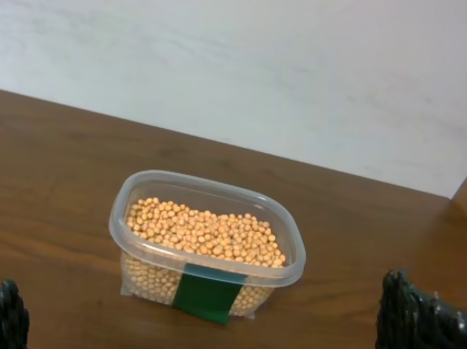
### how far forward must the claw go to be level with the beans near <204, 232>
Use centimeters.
approximately 19 cm

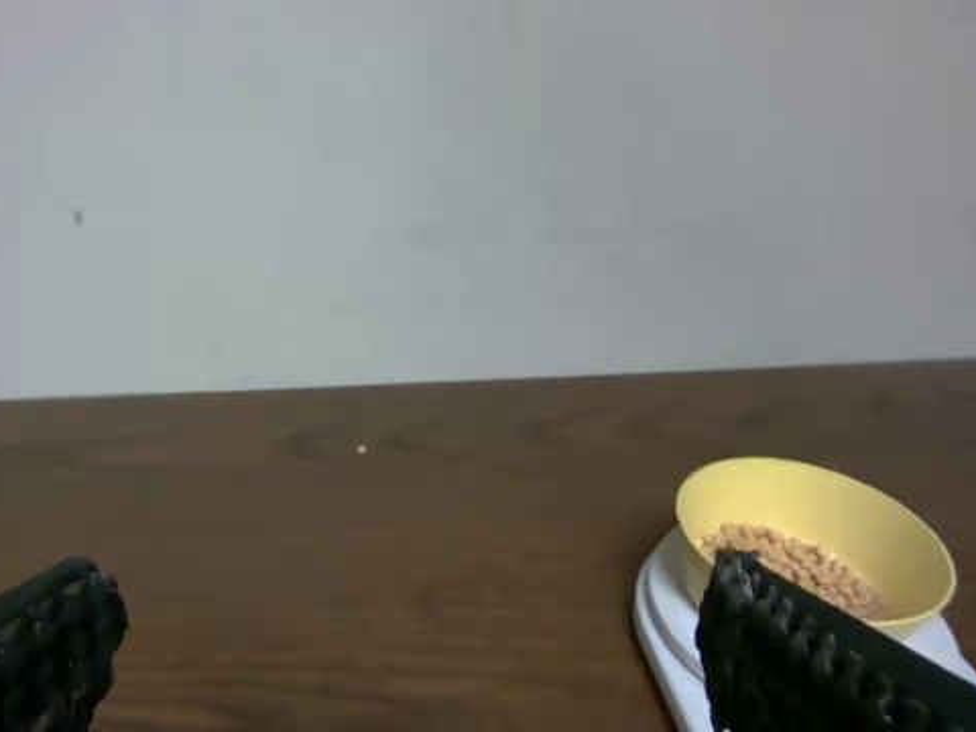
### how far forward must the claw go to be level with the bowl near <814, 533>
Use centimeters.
approximately 21 cm

